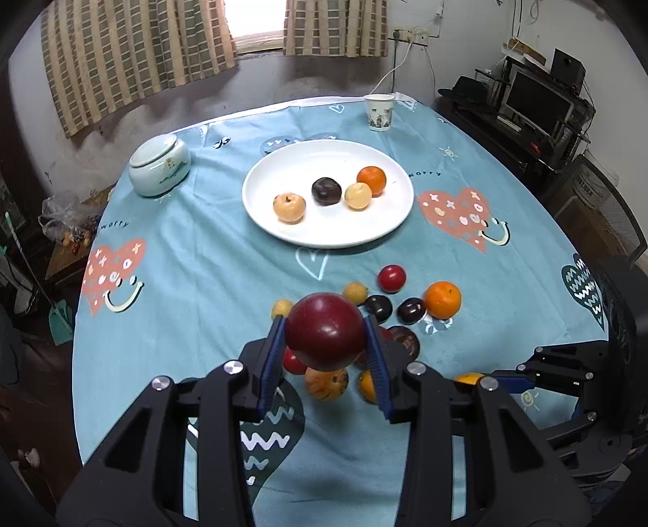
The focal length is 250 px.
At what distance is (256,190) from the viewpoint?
358mm

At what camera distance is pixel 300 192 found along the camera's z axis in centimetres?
37.7

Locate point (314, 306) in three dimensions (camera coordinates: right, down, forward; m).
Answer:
(-0.004, 0.021, 0.105)

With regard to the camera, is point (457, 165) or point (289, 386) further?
point (457, 165)

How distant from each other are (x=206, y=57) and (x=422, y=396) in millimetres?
1073

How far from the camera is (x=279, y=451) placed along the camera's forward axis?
17.5cm

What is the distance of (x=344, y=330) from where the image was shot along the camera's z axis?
0.100 metres

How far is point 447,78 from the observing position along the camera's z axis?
3.371 feet

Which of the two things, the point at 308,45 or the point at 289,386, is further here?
the point at 308,45

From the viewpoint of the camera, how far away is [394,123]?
0.540m

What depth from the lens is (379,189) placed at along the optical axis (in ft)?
1.162

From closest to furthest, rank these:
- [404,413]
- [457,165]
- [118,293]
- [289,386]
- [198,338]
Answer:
[404,413], [289,386], [198,338], [118,293], [457,165]

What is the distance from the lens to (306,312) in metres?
0.104

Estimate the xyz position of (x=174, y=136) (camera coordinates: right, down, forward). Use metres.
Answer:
(-0.290, -0.233, 0.378)

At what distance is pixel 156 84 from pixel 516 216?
1.190m

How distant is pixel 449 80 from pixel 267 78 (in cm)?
102.1

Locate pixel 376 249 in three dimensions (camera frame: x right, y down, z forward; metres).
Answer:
(0.066, -0.009, 0.312)

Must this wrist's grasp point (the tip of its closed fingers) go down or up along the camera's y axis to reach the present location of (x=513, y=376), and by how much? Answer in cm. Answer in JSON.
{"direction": "down", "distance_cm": 5.2}

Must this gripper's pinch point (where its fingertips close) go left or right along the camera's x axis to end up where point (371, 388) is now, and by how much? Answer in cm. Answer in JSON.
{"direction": "right", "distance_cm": 4.2}

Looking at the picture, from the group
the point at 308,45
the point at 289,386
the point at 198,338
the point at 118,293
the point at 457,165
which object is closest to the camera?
the point at 289,386

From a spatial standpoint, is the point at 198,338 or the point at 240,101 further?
the point at 240,101

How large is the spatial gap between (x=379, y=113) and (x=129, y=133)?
109.9cm

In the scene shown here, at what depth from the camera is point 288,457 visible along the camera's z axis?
0.565 ft

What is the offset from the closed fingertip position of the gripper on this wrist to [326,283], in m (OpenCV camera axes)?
(0.003, -0.004, 0.157)

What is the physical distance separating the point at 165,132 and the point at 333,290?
1.134 meters

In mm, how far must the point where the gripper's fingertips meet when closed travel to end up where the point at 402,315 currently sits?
149

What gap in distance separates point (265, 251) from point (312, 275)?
6.9 centimetres
